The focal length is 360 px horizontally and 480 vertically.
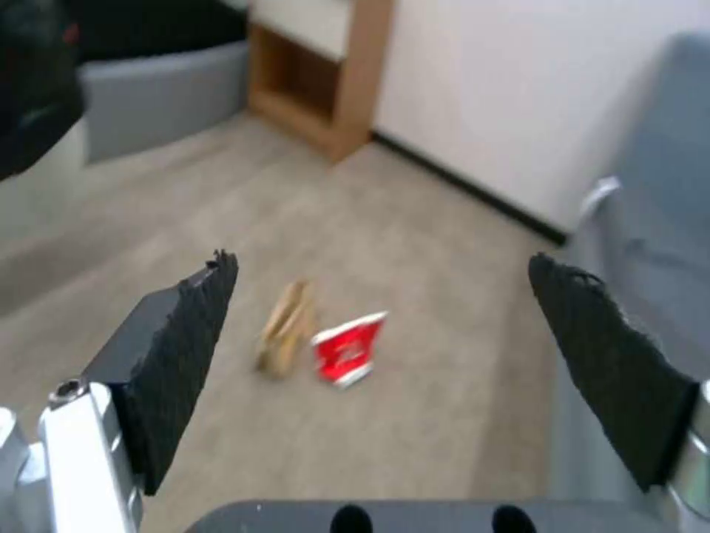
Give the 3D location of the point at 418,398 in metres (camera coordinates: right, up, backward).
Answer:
(0.127, -0.201, -0.738)

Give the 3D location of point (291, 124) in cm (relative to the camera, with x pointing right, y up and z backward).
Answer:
(-24.5, 40.0, -133.6)

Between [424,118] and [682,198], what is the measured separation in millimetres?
822

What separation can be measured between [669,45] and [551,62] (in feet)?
0.959

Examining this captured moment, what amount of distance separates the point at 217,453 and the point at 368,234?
0.646 m

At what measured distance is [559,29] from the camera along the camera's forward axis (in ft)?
3.706

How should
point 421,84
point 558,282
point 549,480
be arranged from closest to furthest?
point 558,282 < point 549,480 < point 421,84

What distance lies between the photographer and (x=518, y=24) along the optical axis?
1.173 m

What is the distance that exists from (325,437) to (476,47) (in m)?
1.123

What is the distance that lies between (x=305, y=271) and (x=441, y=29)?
0.870 meters

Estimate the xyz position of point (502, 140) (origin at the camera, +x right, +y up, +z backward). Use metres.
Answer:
(0.535, 0.352, -1.318)

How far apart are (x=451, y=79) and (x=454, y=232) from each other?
446mm

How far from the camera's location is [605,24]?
1.073 meters

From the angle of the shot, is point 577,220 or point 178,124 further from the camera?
point 577,220

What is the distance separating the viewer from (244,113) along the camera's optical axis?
4.594ft

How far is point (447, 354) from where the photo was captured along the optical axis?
841 millimetres

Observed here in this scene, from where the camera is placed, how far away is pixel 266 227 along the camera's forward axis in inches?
38.36

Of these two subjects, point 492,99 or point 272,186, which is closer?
point 272,186

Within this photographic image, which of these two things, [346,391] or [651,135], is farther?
[651,135]

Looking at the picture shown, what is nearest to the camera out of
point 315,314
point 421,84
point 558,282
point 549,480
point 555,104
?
point 558,282

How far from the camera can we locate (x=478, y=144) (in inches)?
53.58

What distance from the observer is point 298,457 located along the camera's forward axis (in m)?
0.597

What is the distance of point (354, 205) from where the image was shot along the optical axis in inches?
46.00
